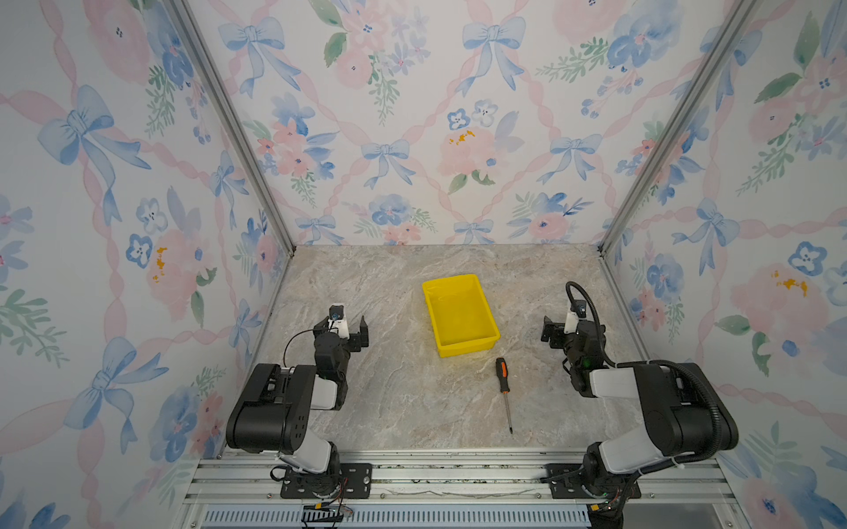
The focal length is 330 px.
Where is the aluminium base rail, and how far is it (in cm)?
(405, 489), 75.1 cm
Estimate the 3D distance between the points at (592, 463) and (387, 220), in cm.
90.9
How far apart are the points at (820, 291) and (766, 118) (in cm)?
35.9
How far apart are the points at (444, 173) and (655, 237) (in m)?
0.679
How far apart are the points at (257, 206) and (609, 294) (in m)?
1.192
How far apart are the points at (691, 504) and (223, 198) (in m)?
1.354
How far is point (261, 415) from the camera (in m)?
0.462
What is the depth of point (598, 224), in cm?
119.3
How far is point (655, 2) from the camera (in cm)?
70.8
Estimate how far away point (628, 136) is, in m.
0.930
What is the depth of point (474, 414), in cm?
85.7
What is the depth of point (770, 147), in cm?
65.6
